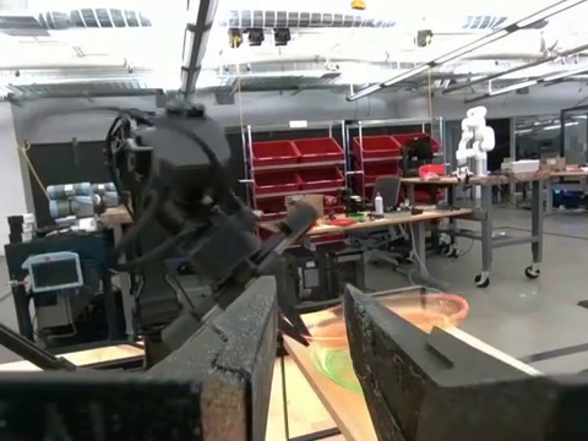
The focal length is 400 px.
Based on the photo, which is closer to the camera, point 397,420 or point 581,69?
point 397,420

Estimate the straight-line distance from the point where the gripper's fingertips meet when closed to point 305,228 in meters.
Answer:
0.27

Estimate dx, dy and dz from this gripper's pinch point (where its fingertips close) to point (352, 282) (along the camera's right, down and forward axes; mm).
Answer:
(447, 466, 3024)

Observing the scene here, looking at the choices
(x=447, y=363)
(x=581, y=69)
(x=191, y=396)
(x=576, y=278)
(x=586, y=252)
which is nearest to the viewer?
(x=191, y=396)

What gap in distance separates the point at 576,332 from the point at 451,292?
3.074 ft

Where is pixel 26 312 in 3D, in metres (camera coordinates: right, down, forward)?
(-1.705, 0.590, 2.385)

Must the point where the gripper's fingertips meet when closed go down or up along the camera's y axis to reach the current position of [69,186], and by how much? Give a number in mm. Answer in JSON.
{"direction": "up", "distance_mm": 234}

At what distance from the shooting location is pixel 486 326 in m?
2.68

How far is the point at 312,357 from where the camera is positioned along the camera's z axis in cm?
41.4

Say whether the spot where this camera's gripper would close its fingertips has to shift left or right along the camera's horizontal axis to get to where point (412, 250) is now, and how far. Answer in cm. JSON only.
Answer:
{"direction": "right", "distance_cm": 108.5}

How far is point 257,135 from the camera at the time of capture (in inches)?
182.27

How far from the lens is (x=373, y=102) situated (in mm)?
5264

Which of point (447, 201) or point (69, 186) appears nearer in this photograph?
point (69, 186)

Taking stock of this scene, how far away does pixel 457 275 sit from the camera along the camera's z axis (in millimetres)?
3742

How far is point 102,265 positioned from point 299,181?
2.31 meters

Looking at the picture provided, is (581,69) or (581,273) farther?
(581,69)

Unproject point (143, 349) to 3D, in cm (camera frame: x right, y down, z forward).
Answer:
(-29.1, 25.1, 74.5)

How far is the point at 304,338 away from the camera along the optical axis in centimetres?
37.8

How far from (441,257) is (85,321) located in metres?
3.45

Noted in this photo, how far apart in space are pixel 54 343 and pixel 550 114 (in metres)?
6.19

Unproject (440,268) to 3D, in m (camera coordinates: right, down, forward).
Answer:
(1.414, 0.471, 3.939)

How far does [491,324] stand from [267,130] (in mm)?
3053

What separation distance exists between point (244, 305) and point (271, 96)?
520.4 centimetres

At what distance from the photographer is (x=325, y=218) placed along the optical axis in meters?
3.35

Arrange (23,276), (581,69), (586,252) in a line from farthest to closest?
(581,69) > (586,252) > (23,276)

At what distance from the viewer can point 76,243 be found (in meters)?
2.38

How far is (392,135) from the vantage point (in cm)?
470.3
